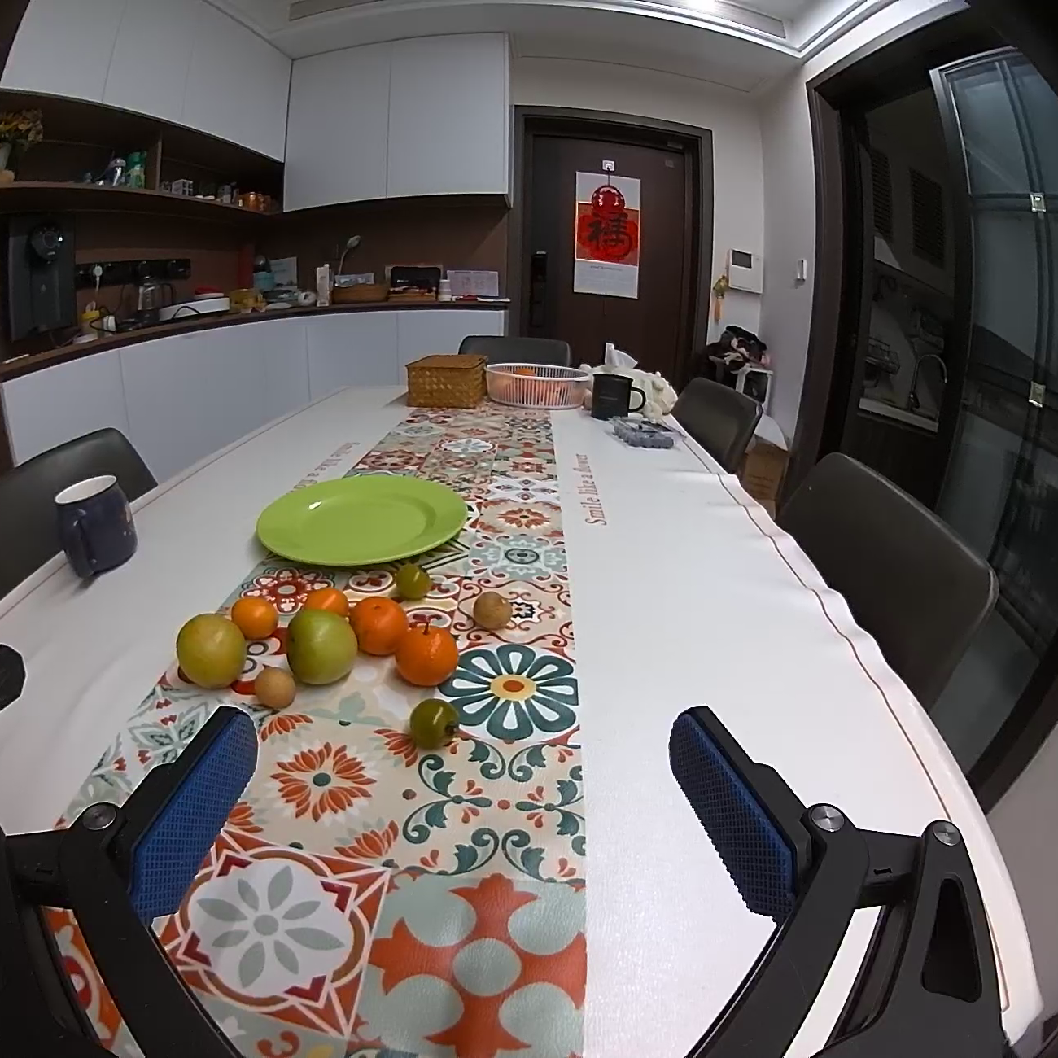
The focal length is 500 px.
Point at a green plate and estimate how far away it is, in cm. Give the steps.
Location: (368, 519)
Edge pixels: (257, 534), (464, 508)
Size in the image = sqrt((464 - 257)^2 + (534 - 508)^2) = 209 px
Actual size ≈ 21.6 cm
Distance = focal length * actual size / size in the image = 500 * 21.6 / 209 = 51.7 cm
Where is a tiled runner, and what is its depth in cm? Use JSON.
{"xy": [386, 898], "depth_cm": 19.0}
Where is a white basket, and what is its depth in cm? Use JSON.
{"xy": [513, 383], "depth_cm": 109.2}
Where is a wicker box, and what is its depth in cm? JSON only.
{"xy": [449, 380], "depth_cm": 105.9}
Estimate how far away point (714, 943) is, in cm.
15.8
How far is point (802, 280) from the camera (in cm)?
149.2
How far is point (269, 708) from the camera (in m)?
0.296
